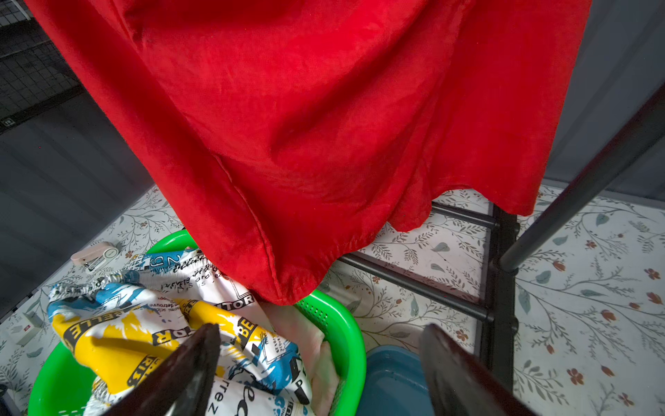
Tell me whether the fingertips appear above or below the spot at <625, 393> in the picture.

The fingertips appear above the spot at <625, 393> in the picture.

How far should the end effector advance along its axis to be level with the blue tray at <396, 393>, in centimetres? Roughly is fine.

Roughly 11 cm ahead of the tips.

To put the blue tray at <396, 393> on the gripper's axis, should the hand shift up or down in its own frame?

To aim directly at the blue tray at <396, 393>, the end effector must shift, in its own frame, down.

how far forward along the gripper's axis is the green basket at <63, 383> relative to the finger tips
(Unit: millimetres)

105 mm from the fingertips.

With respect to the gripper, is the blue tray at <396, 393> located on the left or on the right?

Going by the photo, right.

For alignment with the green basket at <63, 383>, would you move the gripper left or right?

From what I can see, left.

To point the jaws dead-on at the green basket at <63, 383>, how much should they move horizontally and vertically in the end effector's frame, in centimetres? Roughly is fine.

The gripper should go 33 cm left and 24 cm down.

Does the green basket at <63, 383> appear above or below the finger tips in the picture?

The green basket at <63, 383> appears below the finger tips in the picture.

